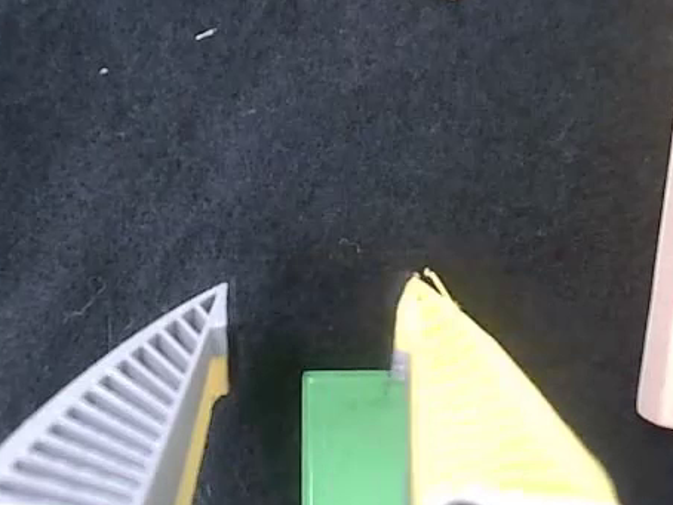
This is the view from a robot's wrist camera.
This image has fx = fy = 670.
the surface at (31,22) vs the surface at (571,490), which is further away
The surface at (31,22).
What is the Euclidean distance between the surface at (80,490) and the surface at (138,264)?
Around 6.0 cm.
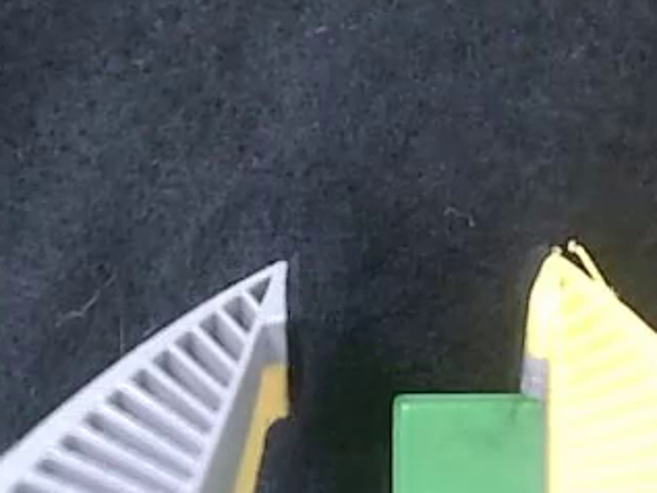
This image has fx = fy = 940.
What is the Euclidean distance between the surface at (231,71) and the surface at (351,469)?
Around 5.9 cm.
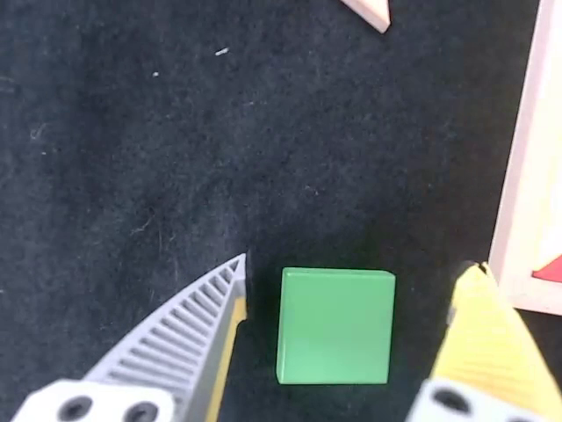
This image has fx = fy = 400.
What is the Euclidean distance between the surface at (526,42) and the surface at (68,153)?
Around 14.8 cm.
